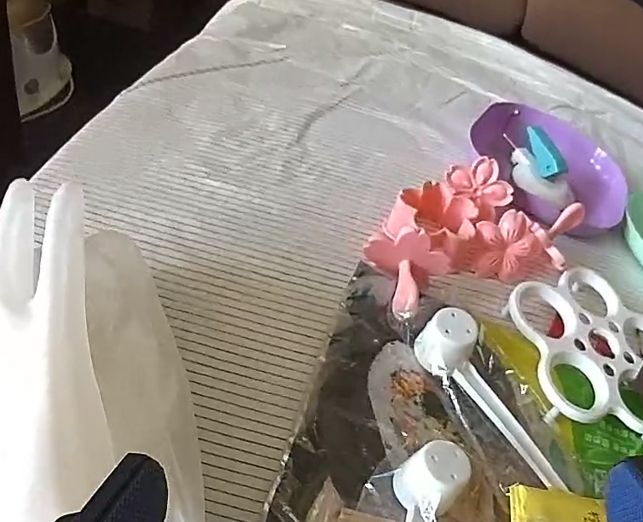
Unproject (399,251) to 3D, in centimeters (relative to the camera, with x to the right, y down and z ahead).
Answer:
(3.8, -0.5, 25.8)

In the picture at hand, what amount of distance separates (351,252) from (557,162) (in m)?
0.170

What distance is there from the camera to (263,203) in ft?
0.981

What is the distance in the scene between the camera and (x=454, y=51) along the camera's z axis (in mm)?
489

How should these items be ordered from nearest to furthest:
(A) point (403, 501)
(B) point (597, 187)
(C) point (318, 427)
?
(A) point (403, 501)
(C) point (318, 427)
(B) point (597, 187)

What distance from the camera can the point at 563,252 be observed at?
1.062ft

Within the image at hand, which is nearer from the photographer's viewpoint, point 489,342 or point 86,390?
point 86,390

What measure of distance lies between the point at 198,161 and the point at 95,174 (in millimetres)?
63

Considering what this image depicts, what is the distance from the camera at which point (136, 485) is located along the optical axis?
0.092 m

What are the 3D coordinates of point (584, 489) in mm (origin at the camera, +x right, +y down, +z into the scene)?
(122, 106, 208)

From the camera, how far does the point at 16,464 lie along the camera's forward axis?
131 millimetres

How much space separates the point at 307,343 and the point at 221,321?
41mm

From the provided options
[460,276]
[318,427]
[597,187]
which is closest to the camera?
[318,427]

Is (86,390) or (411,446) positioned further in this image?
(411,446)

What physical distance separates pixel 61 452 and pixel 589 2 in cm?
115.3

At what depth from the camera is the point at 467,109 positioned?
41.9 cm

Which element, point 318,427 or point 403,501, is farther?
point 318,427

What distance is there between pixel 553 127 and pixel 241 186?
265 millimetres

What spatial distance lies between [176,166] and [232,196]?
0.142ft

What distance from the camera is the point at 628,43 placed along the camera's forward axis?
0.863 meters

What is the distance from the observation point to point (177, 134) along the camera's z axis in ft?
1.077

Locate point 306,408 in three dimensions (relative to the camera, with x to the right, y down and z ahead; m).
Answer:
(-0.007, 0.061, 0.216)

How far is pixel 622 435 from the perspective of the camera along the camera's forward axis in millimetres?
233
